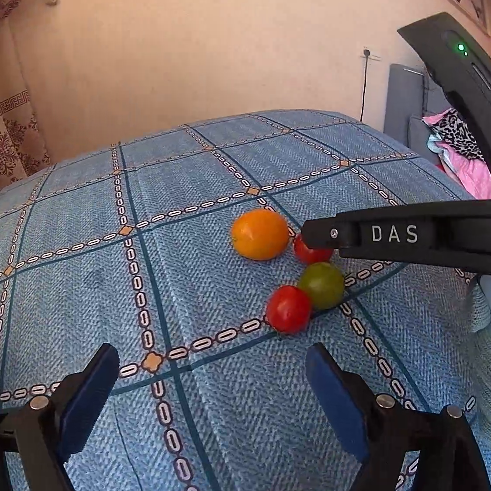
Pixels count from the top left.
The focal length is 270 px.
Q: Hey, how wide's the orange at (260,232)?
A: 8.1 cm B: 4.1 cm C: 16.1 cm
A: B
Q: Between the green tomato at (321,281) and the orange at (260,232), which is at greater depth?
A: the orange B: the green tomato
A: A
